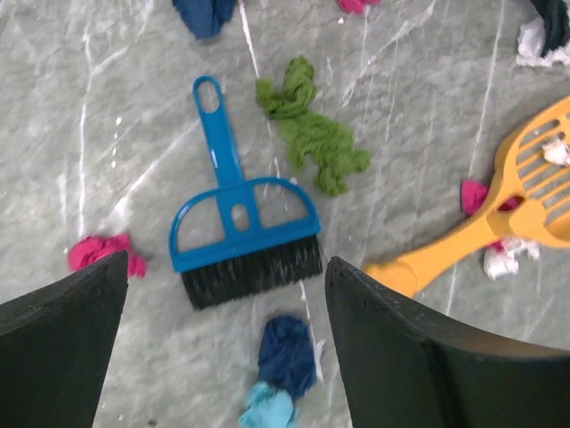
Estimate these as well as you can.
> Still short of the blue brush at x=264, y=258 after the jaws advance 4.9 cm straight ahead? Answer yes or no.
yes
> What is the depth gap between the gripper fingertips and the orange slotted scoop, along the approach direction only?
11.6 cm.
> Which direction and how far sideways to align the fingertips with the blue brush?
From here, 2.2 cm to the right.
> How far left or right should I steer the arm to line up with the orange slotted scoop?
Should be 26.6 cm to the right.
